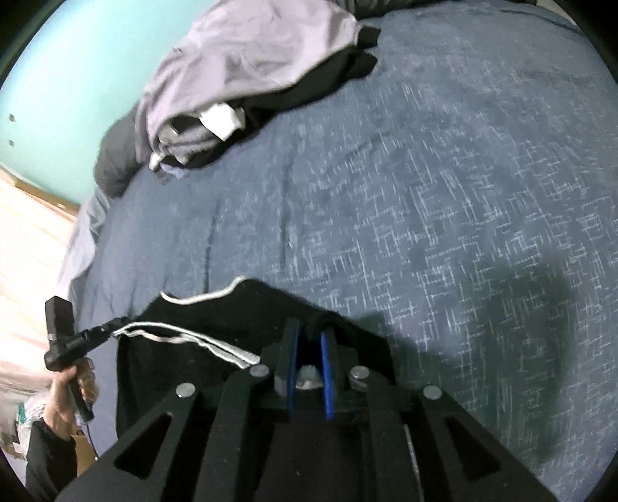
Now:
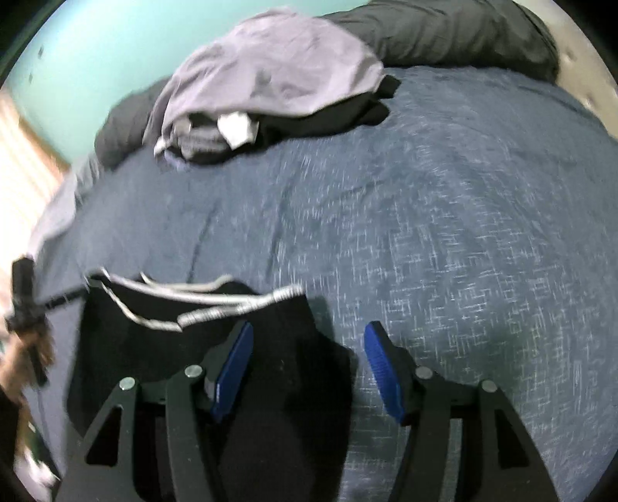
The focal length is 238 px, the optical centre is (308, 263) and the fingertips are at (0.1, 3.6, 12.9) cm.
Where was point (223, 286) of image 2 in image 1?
[237, 289]
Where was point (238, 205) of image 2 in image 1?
[240, 197]
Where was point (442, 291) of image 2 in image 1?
[486, 247]
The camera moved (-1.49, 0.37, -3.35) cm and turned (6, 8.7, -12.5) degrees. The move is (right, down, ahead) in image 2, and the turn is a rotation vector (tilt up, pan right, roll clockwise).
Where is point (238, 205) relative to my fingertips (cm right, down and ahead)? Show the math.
Same point in image 1: (240, 197)
Lens distortion: small
With the camera's turn undone = (240, 197) rotated by (-6, -8.7, 12.5) degrees = (216, 203)
Disparity in x = 216 - 238 = -22 px
Pixels from centre = 216 - 308 = -92 px
Depth = (focal length * move right - pixels from centre * move ahead) / disparity = (238 * (-1.49) - (-92) * (-3.35)) / (-22) = (-354.62 - 308.2) / (-22) = -662.82 / (-22) = 30.1 cm
Right of the camera: about -9.4 cm
Down from the camera: about -7.7 cm
From the fingertips = (right, down, depth) - fingertips = (-9.4, -7.7, 30.1) - (0.1, 3.6, 12.9) = (-9.5, -11.3, 17.2) cm
Between the fingers? no
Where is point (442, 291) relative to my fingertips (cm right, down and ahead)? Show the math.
Same point in image 1: (486, 247)
Lens distortion: significant, but it mostly cancels in the depth
With the camera's turn undone = (486, 247) rotated by (-6, -8.7, 12.5) degrees = (433, 304)
Disparity in y = 304 - 291 = 13 px
Pixels from centre = 304 - 263 = 41 px
Depth = (focal length * move down - pixels from centre * move ahead) / disparity = (238 * 0.37 - 41 * (-3.35)) / 13 = (88.06 - (-137.35)) / 13 = 225.41 / 13 = 17.3 cm
Right of the camera: about 11.0 cm
Down from the camera: about 2.3 cm
From the fingertips = (right, down, depth) - fingertips = (11.0, 2.3, 17.3) - (0.1, 3.6, 12.9) = (10.9, -1.3, 4.4) cm
Between the fingers? no
